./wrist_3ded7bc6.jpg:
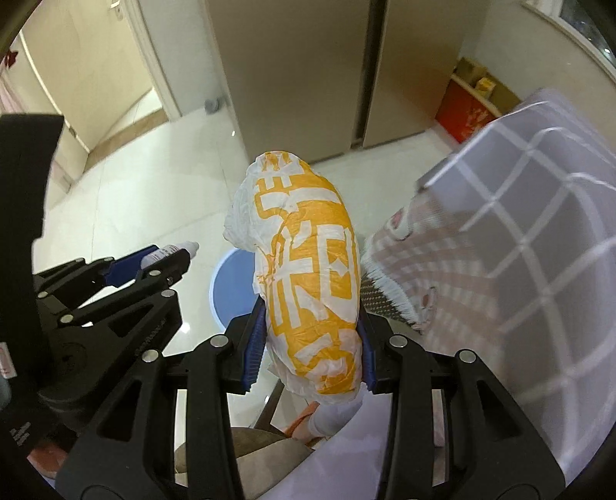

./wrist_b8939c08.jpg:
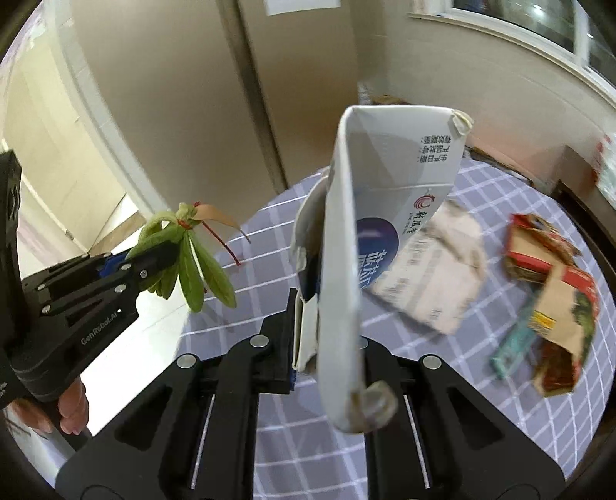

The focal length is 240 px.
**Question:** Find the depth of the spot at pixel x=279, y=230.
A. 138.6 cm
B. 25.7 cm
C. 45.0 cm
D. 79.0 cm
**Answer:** B

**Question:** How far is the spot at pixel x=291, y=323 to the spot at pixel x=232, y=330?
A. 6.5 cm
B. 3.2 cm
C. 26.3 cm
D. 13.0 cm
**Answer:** D

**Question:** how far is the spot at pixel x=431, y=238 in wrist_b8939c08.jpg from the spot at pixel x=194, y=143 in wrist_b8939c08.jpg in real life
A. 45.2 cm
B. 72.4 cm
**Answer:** B

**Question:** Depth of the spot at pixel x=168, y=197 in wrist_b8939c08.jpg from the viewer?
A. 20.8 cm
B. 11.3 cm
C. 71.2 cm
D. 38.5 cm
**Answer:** C

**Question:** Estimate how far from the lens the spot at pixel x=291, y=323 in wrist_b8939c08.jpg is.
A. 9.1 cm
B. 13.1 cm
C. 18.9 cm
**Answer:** A

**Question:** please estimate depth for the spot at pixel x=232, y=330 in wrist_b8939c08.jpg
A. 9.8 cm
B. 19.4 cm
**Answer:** B

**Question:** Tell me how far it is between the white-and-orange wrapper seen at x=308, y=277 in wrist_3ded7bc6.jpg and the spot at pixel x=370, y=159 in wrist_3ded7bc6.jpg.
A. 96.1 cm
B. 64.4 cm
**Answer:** A

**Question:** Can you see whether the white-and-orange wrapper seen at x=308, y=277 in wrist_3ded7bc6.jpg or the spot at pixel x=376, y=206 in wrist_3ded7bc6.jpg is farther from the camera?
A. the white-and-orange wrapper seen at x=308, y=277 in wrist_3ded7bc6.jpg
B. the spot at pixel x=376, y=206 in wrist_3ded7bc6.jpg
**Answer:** B

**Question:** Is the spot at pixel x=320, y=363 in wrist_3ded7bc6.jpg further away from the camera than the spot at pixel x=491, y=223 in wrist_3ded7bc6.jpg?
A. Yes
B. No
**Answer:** B

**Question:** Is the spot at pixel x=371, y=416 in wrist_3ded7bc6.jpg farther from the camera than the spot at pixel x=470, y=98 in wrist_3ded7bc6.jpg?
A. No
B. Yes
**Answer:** A

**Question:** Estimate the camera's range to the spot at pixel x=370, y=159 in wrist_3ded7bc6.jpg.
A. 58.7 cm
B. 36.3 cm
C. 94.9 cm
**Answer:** C

